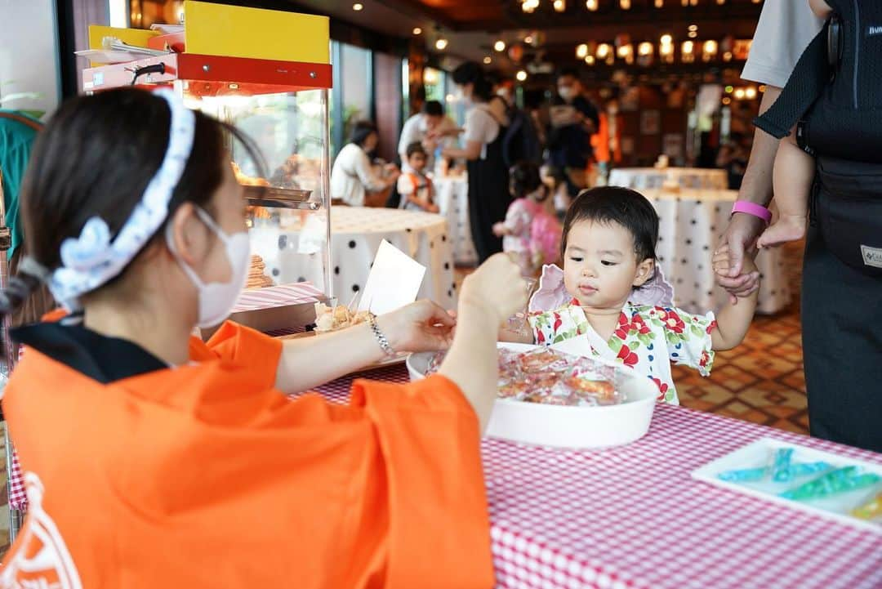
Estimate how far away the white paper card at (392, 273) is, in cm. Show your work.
Endpoints: (399, 249), (375, 315)
Real span ≈ 15.8 cm
Span in pixels = sqrt((399 - 375)^2 + (315 - 249)^2) = 70 px
Focal length ≈ 810 px
Depth = focal length * real span / span in pixels = 810 * 15.8 / 70 = 182.8 cm
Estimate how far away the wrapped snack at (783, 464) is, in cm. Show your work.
Endpoints: (783, 447), (780, 482)
Real span ≈ 5.0 cm
Span in pixels = sqrt((783 - 780)^2 + (482 - 447)^2) = 35 px
Depth = focal length * real span / span in pixels = 810 * 5.0 / 35 = 115.7 cm
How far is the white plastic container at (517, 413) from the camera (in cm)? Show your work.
Endpoints: (411, 380), (657, 394)
Real span ≈ 37.1 cm
Span in pixels = sqrt((657 - 411)^2 + (394 - 380)^2) = 246 px
Depth = focal length * real span / span in pixels = 810 * 37.1 / 246 = 122.2 cm
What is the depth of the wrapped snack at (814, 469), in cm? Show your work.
Endpoints: (792, 471), (831, 465)
Real span ≈ 5.7 cm
Span in pixels = sqrt((831 - 792)^2 + (471 - 465)^2) = 39 px
Depth = focal length * real span / span in pixels = 810 * 5.7 / 39 = 118.4 cm
